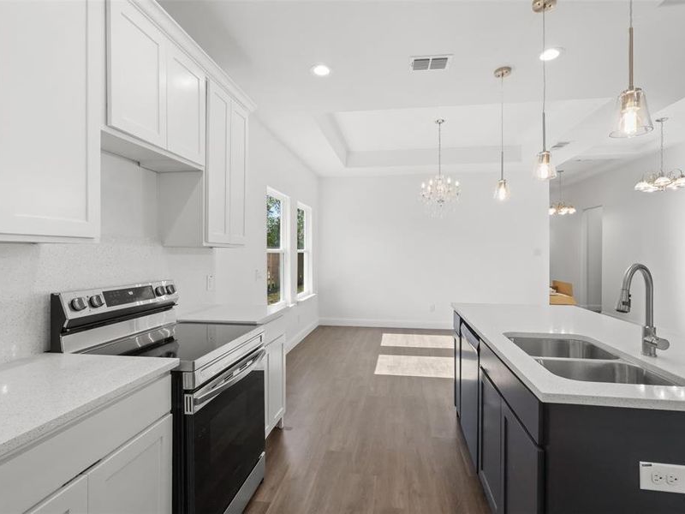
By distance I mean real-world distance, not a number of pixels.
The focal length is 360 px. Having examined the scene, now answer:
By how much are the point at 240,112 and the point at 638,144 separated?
605 centimetres

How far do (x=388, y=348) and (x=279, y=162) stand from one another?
9.56 feet

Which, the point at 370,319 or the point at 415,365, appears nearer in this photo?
the point at 415,365

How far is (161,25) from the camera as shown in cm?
173

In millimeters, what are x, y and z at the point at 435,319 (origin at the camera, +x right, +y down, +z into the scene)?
(1664, 1110, 6467)

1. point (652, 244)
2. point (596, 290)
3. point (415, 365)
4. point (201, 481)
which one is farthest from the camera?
point (596, 290)

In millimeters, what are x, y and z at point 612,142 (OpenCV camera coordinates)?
(3954, -1672, 5250)

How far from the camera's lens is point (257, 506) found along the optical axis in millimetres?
1947

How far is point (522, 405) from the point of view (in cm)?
132

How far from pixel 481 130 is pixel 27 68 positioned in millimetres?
4871

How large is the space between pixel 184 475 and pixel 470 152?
5604mm

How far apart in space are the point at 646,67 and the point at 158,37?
10.7 feet

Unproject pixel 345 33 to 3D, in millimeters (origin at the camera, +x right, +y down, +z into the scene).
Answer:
(20, -1359, 2213)

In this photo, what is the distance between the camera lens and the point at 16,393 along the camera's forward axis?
109 cm

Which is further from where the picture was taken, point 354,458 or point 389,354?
point 389,354

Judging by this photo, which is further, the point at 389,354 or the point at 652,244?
the point at 652,244

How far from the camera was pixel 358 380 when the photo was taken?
150 inches

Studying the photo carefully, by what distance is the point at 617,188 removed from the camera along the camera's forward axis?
6990mm

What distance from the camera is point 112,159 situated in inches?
75.5

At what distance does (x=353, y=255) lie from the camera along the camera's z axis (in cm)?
669

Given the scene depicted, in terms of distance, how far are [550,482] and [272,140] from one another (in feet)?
13.1

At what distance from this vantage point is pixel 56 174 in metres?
1.26

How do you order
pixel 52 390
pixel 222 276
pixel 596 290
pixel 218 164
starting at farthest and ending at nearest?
pixel 596 290 → pixel 222 276 → pixel 218 164 → pixel 52 390
